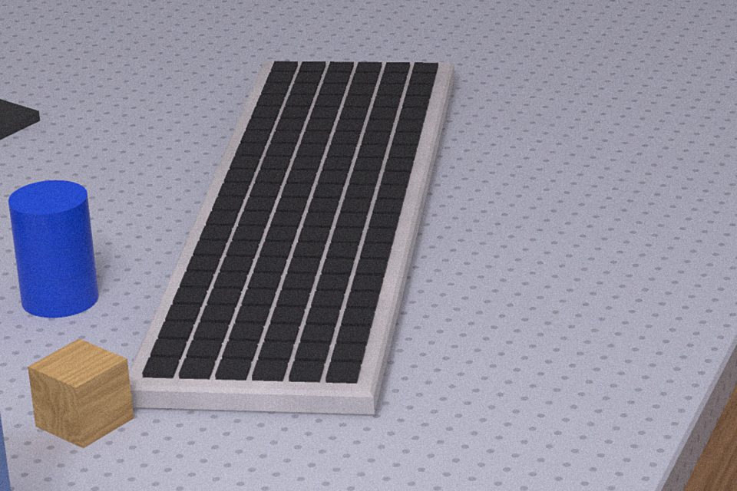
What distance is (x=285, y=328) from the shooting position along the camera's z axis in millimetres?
1193

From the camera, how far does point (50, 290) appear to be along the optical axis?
1.242 metres

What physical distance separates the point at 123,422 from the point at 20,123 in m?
0.388

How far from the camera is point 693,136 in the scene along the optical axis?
1.428 metres

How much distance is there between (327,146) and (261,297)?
0.666 feet

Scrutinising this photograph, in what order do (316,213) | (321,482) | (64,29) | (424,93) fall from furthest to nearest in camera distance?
1. (64,29)
2. (424,93)
3. (316,213)
4. (321,482)

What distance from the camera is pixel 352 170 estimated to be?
137.1 centimetres

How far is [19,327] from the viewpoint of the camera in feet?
4.077

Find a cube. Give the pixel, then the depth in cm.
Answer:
[80, 393], 111.6 cm

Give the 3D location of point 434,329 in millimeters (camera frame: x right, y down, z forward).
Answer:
(36, 45, 1220)

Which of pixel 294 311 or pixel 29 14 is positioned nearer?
pixel 294 311

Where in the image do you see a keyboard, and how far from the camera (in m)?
(300, 245), 1.279 m

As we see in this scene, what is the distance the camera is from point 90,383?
1.119 m

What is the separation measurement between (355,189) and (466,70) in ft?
0.745

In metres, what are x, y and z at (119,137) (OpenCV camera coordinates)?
(-0.161, -0.070, 1.464)

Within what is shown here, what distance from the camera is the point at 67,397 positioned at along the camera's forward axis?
3.673 ft

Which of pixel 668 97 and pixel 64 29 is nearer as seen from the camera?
pixel 668 97

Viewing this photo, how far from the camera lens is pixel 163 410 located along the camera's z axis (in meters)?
1.158

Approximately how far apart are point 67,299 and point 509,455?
11.17 inches
